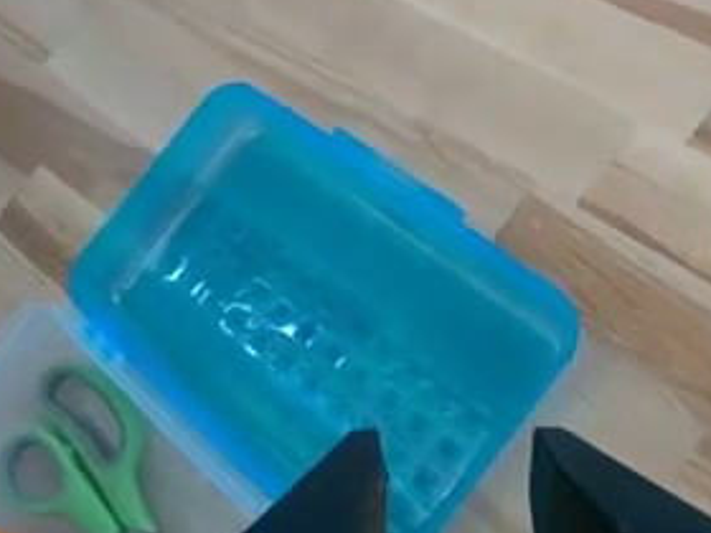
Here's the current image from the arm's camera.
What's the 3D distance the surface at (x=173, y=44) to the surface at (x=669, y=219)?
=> About 29.4 cm apart.
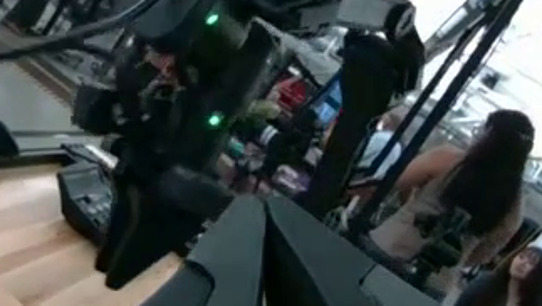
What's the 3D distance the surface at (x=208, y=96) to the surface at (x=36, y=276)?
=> About 27.9 cm apart.
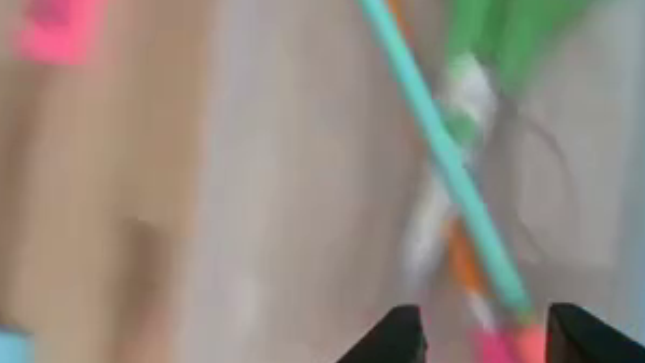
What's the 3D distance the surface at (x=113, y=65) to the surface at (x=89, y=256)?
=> About 7.0 cm apart.
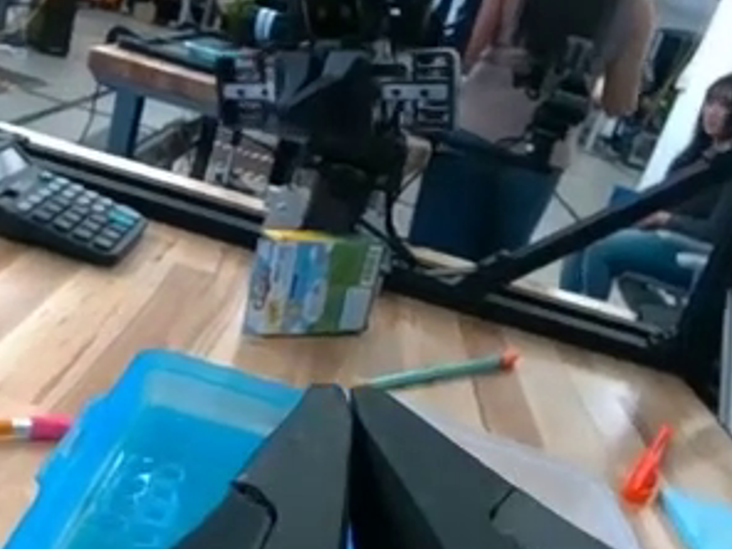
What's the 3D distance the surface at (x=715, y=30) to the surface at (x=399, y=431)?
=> About 453.8 cm apart.
